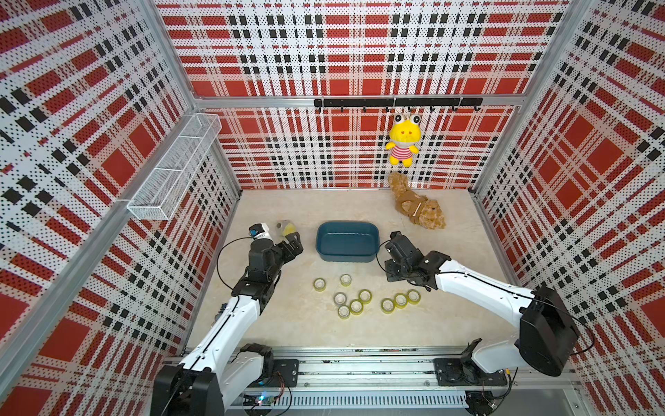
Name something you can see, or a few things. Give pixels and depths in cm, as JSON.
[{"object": "yellow tape roll four", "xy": [365, 296], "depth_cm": 90.4}, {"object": "yellow tape roll one", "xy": [319, 284], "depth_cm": 92.4}, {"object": "yellow tape roll seven", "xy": [388, 306], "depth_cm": 87.7}, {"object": "yellow tape roll six", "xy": [356, 306], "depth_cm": 87.9}, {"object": "yellow tape roll two", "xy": [345, 280], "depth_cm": 93.9}, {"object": "yellow tape roll five", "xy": [343, 312], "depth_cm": 86.9}]
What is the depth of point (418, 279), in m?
0.60
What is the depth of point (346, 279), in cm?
94.1
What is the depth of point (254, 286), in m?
0.60
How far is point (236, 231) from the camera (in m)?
1.11
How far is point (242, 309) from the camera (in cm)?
54.1
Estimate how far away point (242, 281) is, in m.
0.62
